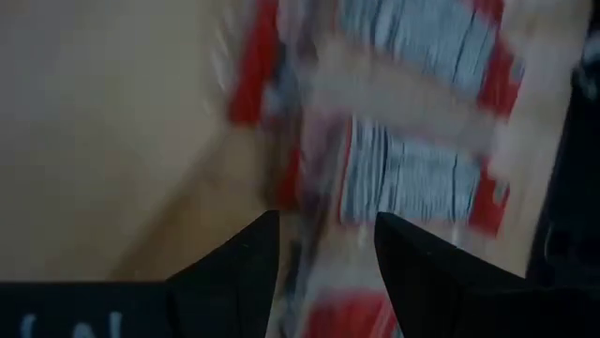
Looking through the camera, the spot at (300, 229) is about 11.9 centimetres away.
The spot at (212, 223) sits 10.2 centimetres from the camera.
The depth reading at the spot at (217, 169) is 10.3 centimetres.
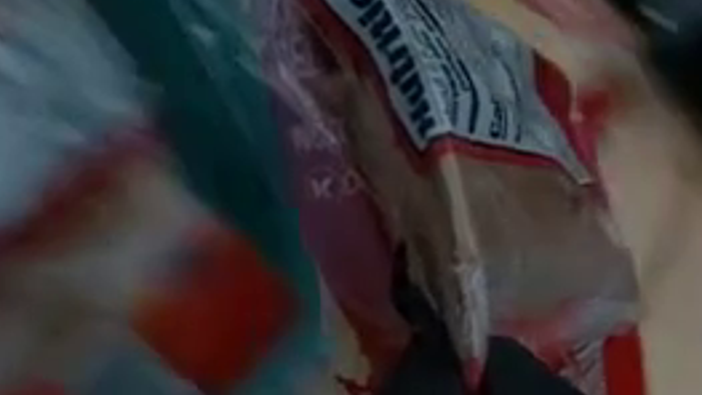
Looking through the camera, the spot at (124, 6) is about 27.9 centimetres away.
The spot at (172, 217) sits 24.0 centimetres from the camera.
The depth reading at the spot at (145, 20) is 28.0 centimetres.
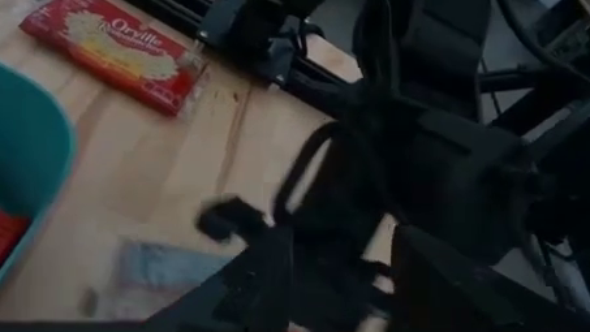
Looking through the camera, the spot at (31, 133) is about 25.6 centimetres away.
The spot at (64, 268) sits 30.9 centimetres from the camera.
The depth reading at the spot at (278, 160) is 49.5 centimetres.
